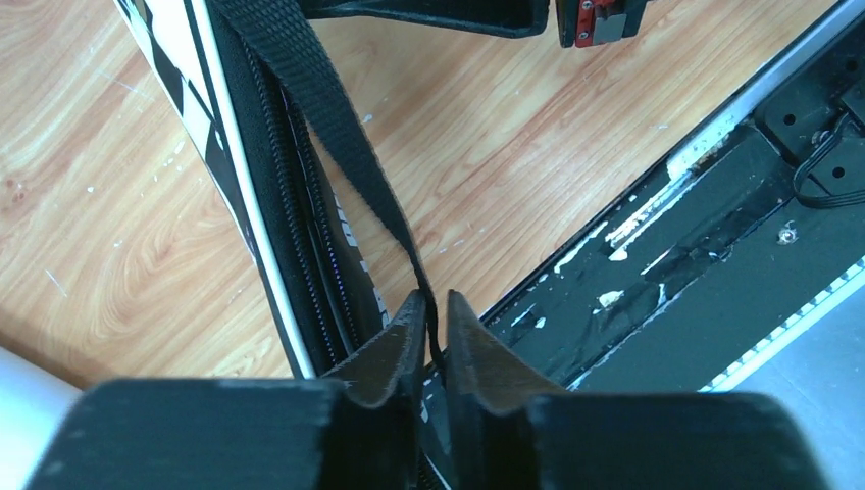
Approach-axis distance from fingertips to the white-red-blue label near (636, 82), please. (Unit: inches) I can't find the white-red-blue label in this picture.
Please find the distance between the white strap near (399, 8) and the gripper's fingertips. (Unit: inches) I can't spot any white strap.
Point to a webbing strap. (306, 92)
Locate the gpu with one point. I can't see the gpu here.
